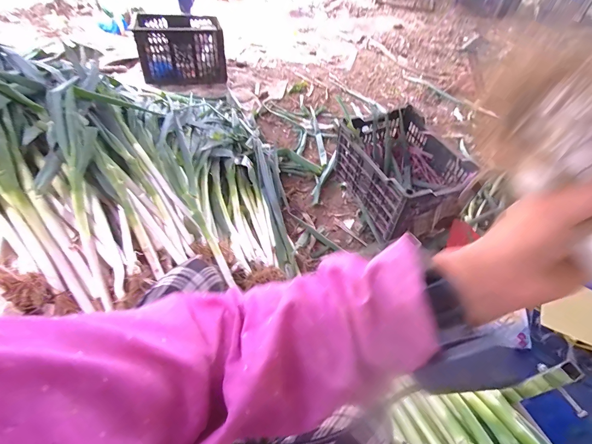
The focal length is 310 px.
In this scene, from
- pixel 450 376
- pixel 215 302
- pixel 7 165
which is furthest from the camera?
pixel 7 165

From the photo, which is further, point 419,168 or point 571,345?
point 419,168

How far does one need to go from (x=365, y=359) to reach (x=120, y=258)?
2.373 ft

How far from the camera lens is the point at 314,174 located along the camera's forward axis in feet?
4.42

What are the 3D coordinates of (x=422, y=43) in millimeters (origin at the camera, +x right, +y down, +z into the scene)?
(930, -1317, 2261)

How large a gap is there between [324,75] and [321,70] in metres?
0.09

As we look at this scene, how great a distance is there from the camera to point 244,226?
1.07m

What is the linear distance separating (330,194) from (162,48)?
1.24m

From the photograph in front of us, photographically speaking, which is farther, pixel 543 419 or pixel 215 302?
pixel 543 419

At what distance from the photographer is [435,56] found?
213.9cm

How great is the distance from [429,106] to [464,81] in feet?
1.34

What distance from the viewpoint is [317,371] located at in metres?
0.24

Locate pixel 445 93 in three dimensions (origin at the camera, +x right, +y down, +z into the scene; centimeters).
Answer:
(90.1, -77.5, 185.4)

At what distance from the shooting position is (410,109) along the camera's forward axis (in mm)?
1230

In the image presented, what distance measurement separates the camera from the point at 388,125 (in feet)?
4.14

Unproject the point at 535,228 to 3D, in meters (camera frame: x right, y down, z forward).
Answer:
(0.167, 0.004, 0.213)

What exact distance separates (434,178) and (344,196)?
0.36 meters

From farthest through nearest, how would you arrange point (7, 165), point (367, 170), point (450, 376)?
point (367, 170), point (7, 165), point (450, 376)

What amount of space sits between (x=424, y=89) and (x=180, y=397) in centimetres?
209.3

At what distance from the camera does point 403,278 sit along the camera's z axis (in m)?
0.23

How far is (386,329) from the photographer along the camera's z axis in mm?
231

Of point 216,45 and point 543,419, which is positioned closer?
point 543,419

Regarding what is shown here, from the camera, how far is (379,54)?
2190 millimetres
